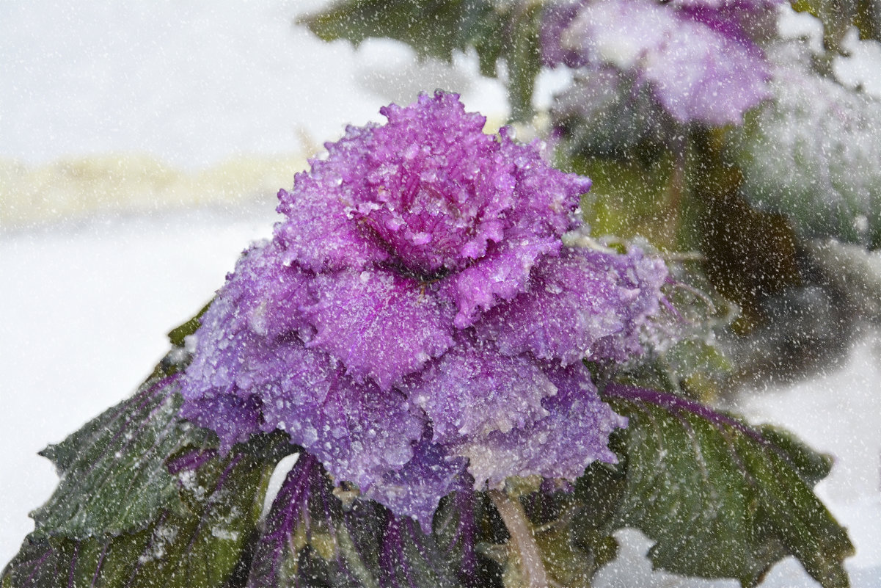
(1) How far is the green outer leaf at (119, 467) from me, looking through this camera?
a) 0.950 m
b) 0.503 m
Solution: b
